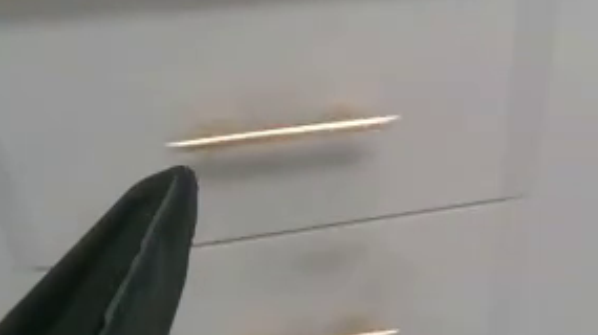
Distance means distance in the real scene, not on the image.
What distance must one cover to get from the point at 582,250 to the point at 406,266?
0.655ft

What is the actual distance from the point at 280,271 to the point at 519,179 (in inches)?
9.42

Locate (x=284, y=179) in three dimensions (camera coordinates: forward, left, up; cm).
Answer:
(58.1, 1.0, -1.0)

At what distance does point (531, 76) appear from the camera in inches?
22.42

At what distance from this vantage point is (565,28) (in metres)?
0.551

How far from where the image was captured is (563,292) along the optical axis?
0.722 metres

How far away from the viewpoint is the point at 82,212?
56.5 cm

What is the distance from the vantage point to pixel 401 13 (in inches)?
20.43

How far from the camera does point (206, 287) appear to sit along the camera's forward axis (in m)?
0.628

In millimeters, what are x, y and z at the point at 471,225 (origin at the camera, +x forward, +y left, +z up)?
(646, -166, -56)

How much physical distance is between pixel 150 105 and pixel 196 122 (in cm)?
3.5

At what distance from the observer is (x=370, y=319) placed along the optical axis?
0.690 meters

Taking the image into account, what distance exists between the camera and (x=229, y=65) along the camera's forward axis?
52.0 cm

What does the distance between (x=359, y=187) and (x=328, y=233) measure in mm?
54

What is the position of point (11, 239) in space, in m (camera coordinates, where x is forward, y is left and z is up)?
(0.568, 0.218, -0.057)

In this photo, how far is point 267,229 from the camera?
605 mm

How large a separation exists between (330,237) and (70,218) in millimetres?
213

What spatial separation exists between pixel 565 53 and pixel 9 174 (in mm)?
447
